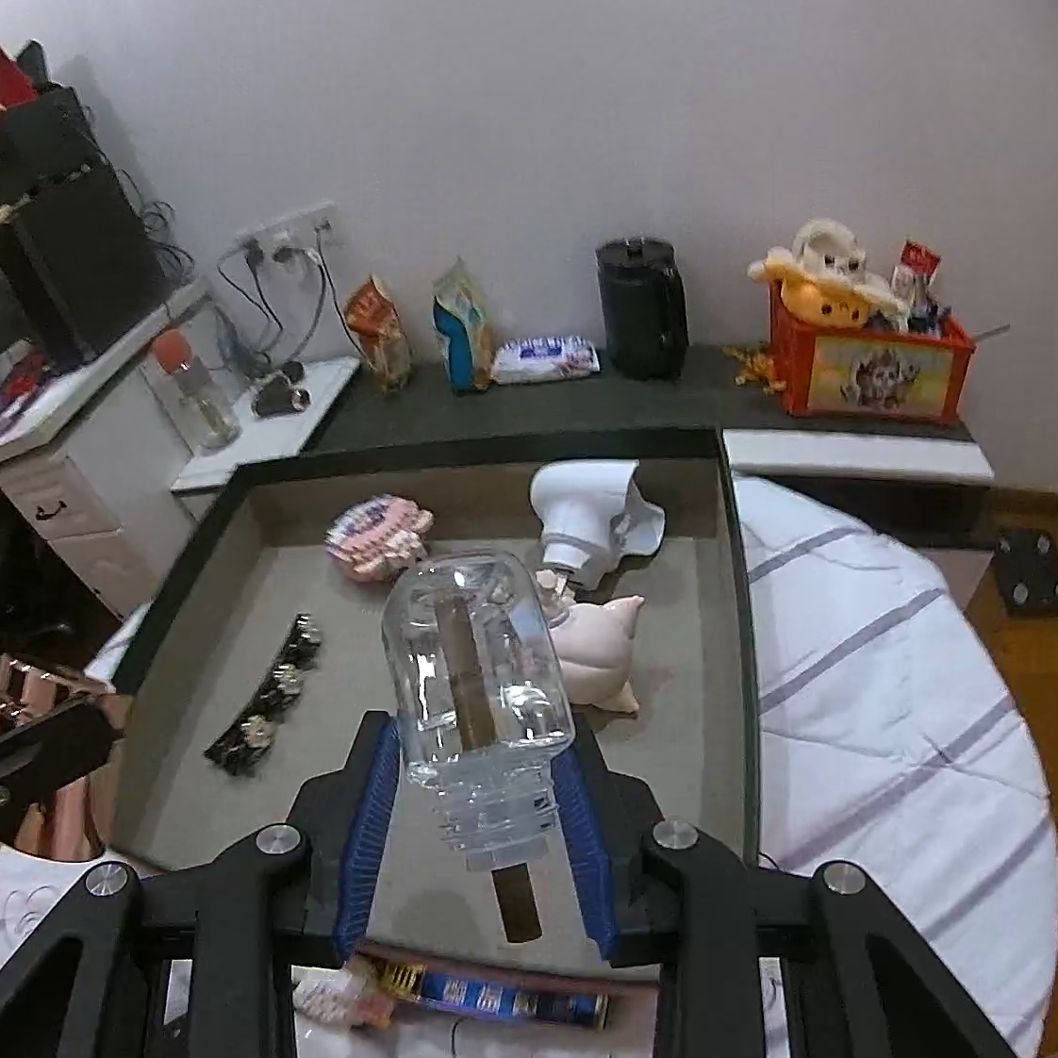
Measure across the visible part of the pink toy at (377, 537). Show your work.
Actual size: about 5.4 cm
Opposite edges: (338, 563), (424, 509)
Size in pixels = sqrt((424 - 338)^2 + (563 - 509)^2) = 102 px
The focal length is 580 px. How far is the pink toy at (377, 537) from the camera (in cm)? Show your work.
Depth = focal length * actual size / size in pixels = 580 * 5.4 / 102 = 30.7 cm
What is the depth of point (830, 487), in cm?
72.9
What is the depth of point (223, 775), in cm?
25.7
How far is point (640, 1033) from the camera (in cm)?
14.9
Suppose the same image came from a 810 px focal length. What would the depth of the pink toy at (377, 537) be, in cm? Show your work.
Depth = focal length * actual size / size in pixels = 810 * 5.4 / 102 = 42.9 cm
